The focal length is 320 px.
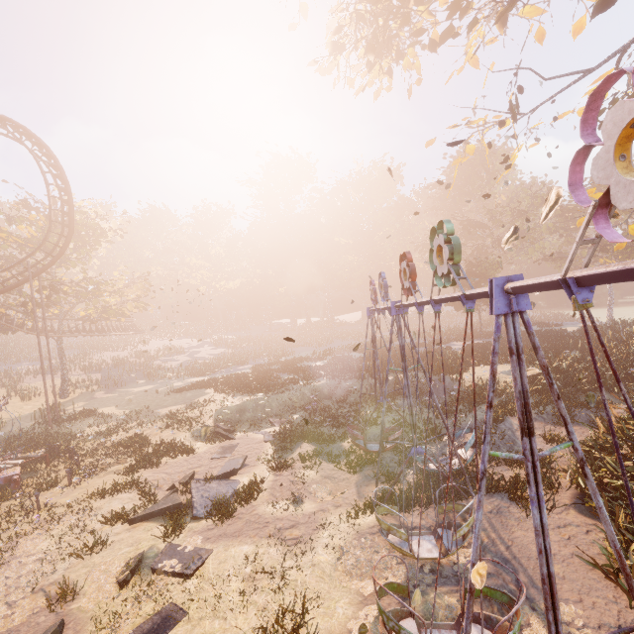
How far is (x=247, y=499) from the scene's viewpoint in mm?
10859

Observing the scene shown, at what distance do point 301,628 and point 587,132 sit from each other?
29.1 ft

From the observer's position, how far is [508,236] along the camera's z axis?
439cm

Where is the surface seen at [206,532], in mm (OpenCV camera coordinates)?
(-3400, 6632, 9758)

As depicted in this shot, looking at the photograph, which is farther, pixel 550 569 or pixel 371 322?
pixel 371 322

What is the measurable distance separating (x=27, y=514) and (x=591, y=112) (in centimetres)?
1757

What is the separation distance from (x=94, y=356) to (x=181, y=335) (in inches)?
731

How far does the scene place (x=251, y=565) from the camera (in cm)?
816

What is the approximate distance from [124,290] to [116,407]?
15.4 meters

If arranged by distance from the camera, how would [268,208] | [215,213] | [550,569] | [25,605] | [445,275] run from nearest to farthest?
[550,569]
[445,275]
[25,605]
[215,213]
[268,208]

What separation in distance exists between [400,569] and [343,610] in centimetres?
180

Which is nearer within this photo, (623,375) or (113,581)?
(113,581)

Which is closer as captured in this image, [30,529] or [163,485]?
[30,529]

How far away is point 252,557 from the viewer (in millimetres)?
8445

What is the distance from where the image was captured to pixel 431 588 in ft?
22.9

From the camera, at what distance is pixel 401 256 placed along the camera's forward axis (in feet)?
27.0

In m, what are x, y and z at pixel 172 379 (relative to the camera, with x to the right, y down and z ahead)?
(-17.32, 7.56, 38.09)

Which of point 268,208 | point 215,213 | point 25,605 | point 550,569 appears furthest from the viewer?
point 268,208

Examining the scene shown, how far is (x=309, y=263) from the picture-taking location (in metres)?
61.4

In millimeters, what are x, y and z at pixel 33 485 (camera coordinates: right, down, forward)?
(-12758, 7593, 14250)

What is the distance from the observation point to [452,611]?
6336mm

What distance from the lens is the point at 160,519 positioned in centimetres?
1080

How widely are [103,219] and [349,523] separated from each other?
3951 centimetres
